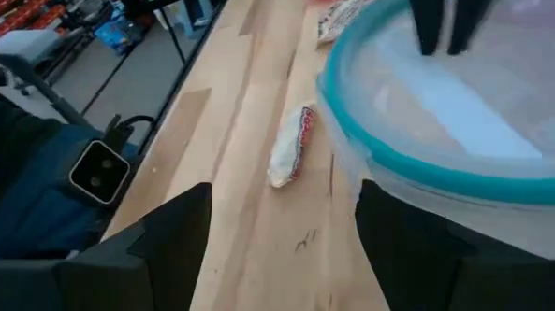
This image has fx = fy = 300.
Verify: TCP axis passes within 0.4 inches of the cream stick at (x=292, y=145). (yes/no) No
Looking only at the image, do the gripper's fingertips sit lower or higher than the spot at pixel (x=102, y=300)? The gripper's fingertips are higher in the image.
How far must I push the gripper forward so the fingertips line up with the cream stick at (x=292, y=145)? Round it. Looks like 11 centimeters.
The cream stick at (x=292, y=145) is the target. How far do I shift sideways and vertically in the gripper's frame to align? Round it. It's 2 centimeters to the right and 2 centimeters down in the gripper's frame.
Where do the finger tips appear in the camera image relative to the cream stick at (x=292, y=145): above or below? The finger tips appear below the cream stick at (x=292, y=145) in the camera image.
